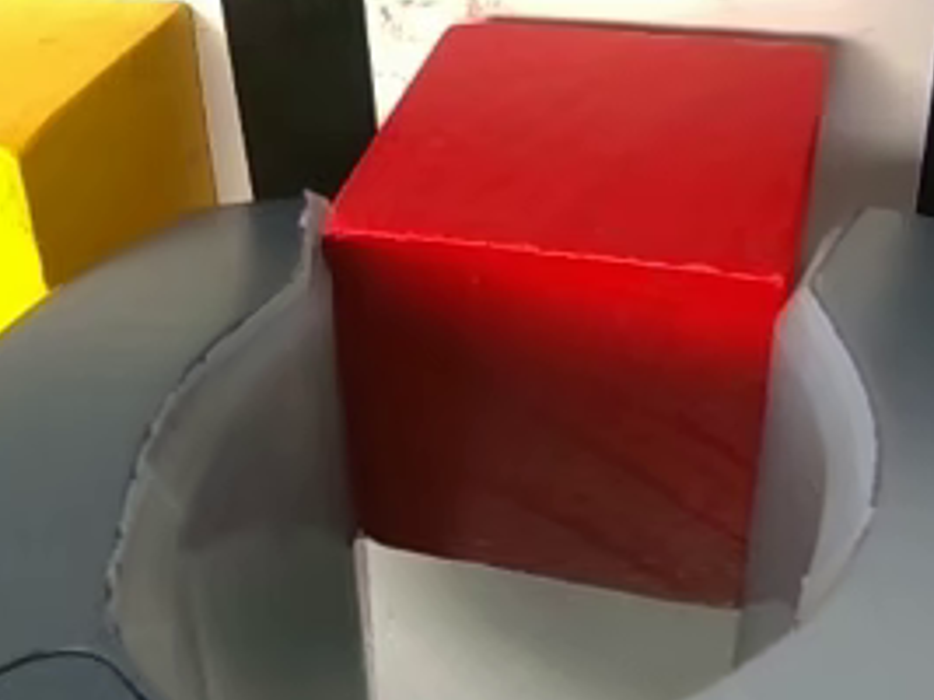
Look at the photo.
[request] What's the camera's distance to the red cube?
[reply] 108 mm
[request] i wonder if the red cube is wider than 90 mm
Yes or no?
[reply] no
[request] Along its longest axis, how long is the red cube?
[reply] 56 mm
